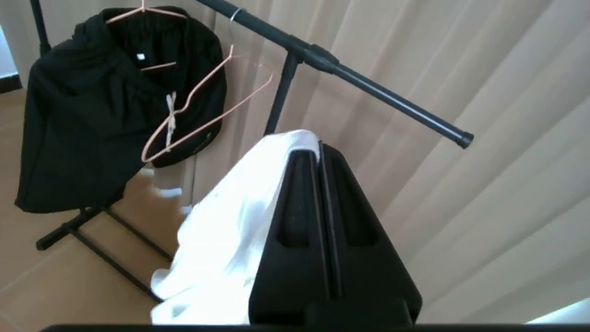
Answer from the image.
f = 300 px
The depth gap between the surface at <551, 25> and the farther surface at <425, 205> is 369 millimetres.
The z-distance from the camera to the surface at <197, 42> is 689 millimetres.
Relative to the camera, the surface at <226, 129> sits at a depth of 1196 millimetres.
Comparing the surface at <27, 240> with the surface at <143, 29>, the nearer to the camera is the surface at <143, 29>.
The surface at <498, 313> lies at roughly 1041 millimetres from the camera.
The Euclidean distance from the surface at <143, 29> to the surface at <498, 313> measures 1405 millimetres.
